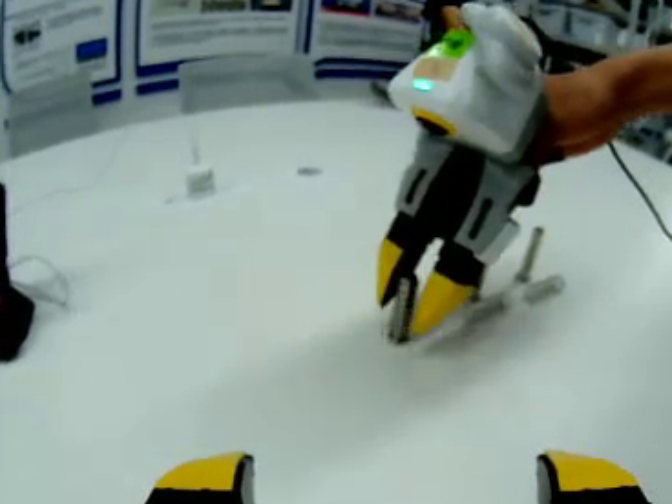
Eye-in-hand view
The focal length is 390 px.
quick q: point <431, 126> farther from cam than point <263, 388>?
Answer: Nope.
I need to know if point <481, 468> is closer than 400 mm to the camera.
Answer: Yep.
From this vantage point, how far off is point <406, 333>?
Answer: 276 mm.
Compared with point <661, 426>, is point <241, 123> farther from the camera?
Answer: Yep.
I want to know how far point <632, 371> is from the camera.
Answer: 245 mm.
